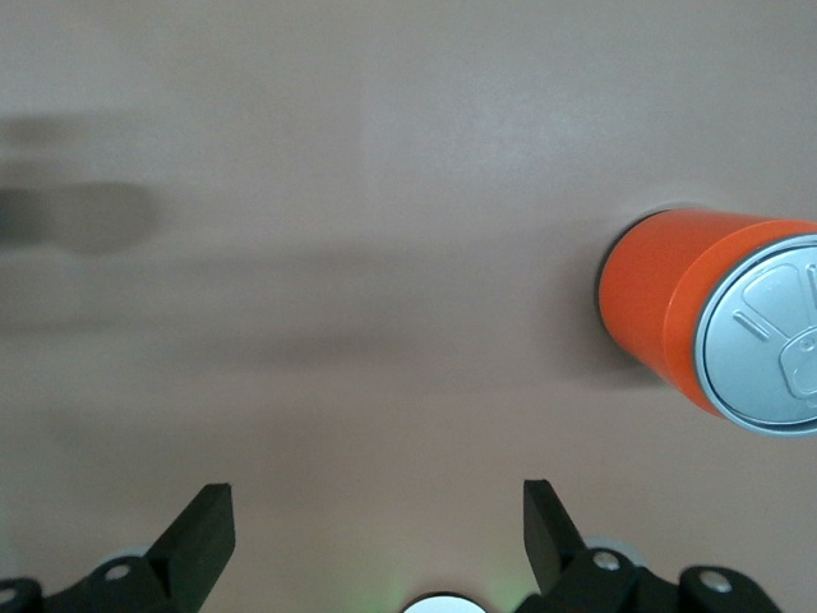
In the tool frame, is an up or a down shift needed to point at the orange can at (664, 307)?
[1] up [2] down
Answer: [1]
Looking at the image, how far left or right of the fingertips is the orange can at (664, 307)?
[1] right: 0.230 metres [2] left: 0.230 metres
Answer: [1]
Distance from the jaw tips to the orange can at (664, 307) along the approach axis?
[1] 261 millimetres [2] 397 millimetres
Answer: [1]
